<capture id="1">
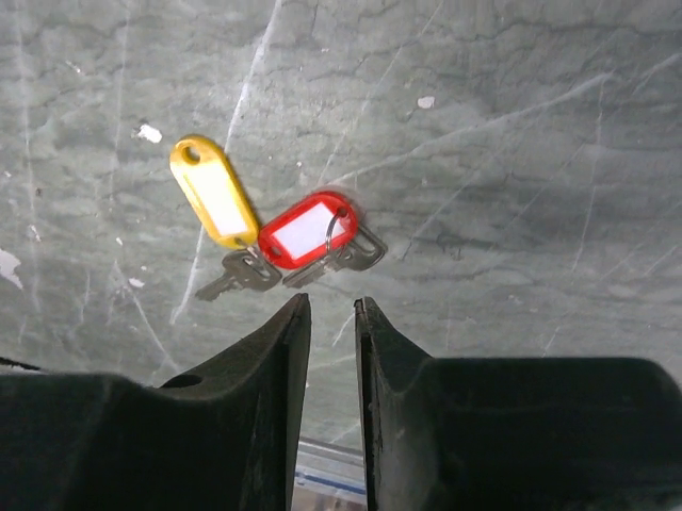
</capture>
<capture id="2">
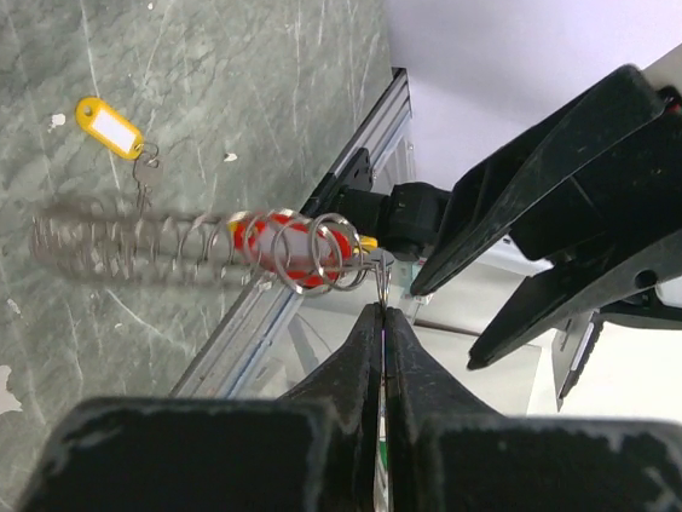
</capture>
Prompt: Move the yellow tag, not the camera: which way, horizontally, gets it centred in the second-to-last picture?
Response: Right.

